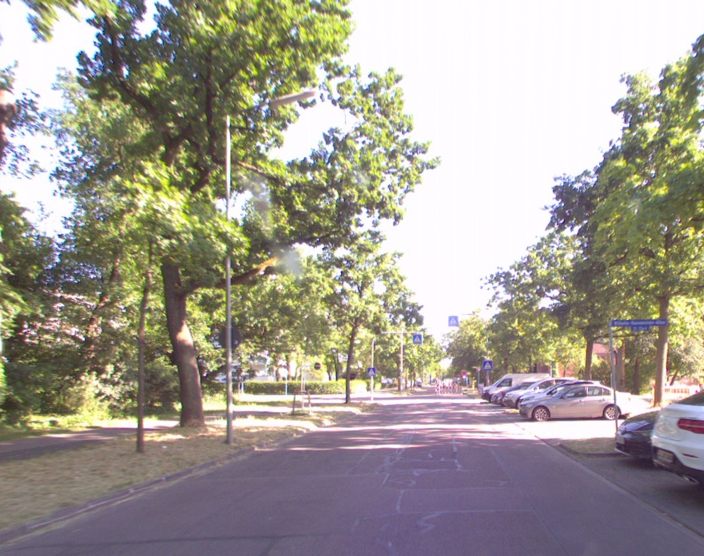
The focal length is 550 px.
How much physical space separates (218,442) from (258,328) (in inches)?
848

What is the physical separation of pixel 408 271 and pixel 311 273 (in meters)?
6.30

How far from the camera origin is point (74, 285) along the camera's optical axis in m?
27.5

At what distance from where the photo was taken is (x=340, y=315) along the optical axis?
3515 centimetres

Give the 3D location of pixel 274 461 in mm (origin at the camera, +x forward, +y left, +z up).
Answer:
(11569, 1557, -3803)

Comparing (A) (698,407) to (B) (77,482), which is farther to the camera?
(B) (77,482)

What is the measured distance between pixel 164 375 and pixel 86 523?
21756mm

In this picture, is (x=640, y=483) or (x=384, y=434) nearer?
(x=640, y=483)

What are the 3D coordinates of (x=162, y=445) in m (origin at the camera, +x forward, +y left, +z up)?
(12.95, 4.16, -3.79)

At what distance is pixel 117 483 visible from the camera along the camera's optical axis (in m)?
8.87

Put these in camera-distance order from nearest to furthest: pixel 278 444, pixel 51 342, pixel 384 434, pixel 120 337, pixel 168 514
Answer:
pixel 168 514, pixel 278 444, pixel 384 434, pixel 120 337, pixel 51 342

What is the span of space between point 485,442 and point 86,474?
8.59m

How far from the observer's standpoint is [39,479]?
352 inches

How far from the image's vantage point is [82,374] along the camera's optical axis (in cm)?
2474

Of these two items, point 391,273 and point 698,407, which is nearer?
point 698,407

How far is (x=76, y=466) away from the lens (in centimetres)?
1035

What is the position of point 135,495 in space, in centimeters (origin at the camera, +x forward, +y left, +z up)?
(857, 318, -326)

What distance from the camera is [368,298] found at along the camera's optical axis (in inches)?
1343

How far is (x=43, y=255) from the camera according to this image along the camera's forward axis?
28.3 metres

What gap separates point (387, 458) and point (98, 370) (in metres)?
19.5

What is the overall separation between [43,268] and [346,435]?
18.2 metres

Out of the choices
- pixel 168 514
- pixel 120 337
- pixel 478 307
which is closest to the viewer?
pixel 168 514

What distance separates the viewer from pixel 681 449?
602 centimetres
